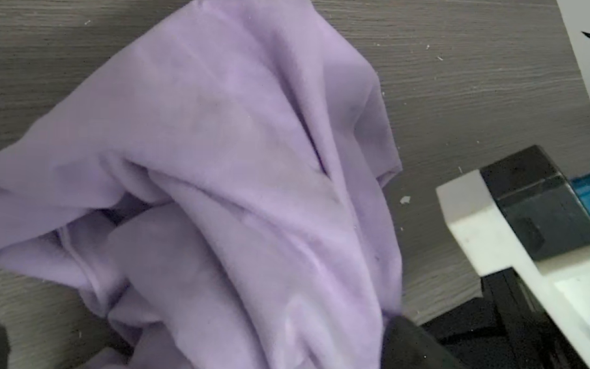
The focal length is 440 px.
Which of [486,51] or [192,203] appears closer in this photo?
[192,203]

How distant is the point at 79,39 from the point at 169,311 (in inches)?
6.14

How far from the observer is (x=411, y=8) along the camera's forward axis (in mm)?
442

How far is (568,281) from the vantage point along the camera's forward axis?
21.5cm

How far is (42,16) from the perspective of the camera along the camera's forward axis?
0.210m

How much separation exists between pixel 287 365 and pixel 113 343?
111 millimetres

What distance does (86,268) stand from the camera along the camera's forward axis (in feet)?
0.613

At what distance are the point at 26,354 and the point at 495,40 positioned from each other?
1.726 feet

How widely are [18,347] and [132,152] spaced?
120mm

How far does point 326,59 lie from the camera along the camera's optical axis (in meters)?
0.231

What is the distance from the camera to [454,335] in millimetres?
261

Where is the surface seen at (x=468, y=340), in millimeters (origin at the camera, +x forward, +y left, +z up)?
(254, -77, -66)

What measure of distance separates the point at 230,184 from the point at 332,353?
0.215 feet

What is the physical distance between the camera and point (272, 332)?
158 millimetres

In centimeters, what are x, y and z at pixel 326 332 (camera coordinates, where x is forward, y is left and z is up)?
(16.9, -0.8, -4.6)

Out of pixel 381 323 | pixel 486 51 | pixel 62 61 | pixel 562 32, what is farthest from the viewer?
pixel 562 32

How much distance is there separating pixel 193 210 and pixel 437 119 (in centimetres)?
33.3

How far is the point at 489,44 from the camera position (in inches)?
20.61

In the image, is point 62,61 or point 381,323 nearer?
point 381,323

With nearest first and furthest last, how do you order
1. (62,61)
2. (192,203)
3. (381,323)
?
(192,203) < (381,323) < (62,61)

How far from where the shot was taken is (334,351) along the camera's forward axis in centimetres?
17.3

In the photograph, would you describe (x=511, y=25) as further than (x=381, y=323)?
Yes

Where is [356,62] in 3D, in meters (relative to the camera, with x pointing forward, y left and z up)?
(0.245, -0.031, 0.063)
